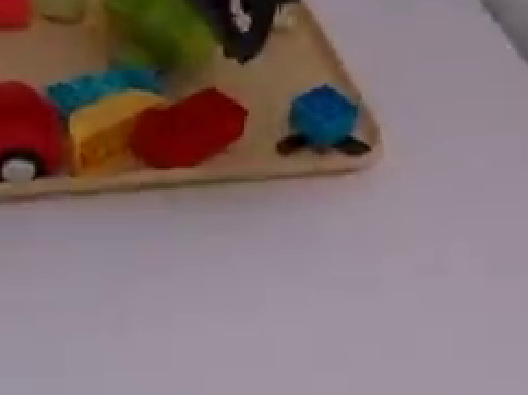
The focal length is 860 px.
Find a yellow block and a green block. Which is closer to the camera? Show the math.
Yellow block: at (99, 127), depth ≈ 46.9 cm
Green block: at (166, 33), depth ≈ 53.3 cm
Comparison: 46.9 < 53.3
Closer to the camera: yellow block
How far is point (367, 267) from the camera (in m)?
0.483
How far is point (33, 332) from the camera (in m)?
0.403
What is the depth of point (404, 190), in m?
0.538
